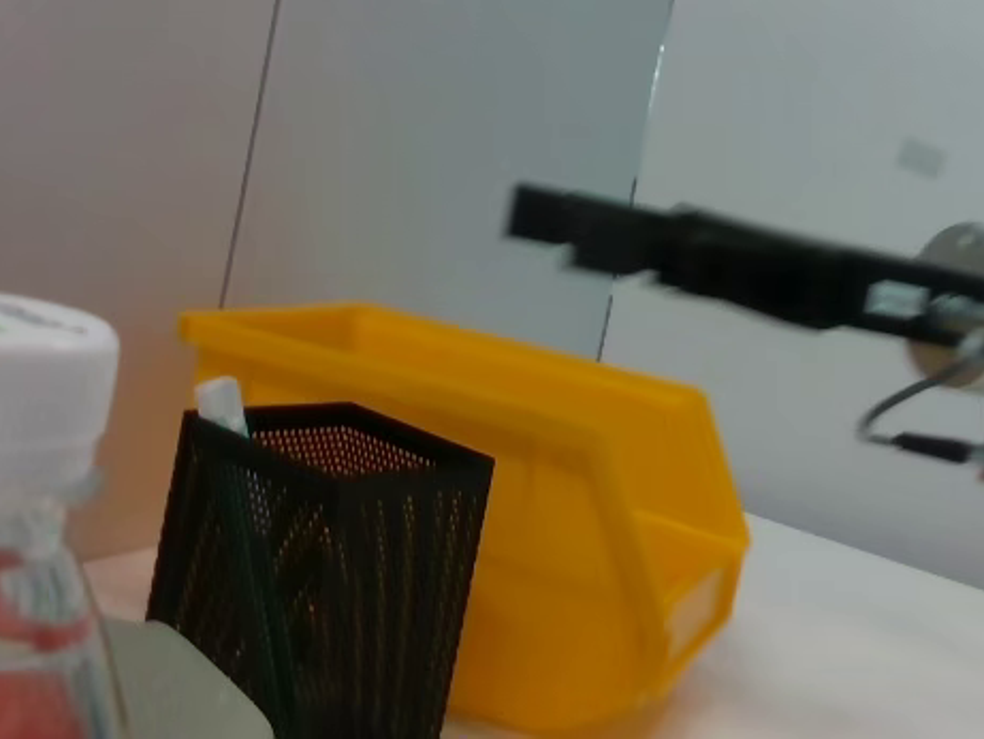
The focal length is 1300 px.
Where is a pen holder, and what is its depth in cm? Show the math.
Location: (319, 541)
Endpoints: (160, 541), (466, 599)
Span in pixels = √((466 - 160)² + (599 - 541)²) = 311 px
Real span ≈ 9.7 cm
Depth = focal length × real span / span in pixels = 1300 × 9.7 / 311 = 40.5 cm
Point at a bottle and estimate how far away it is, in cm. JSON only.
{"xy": [13, 374], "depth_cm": 14.3}
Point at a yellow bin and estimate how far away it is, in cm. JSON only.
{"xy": [617, 530], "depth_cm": 45.8}
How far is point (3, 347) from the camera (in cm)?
14.2
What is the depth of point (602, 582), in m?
0.462
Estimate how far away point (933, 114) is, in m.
0.901
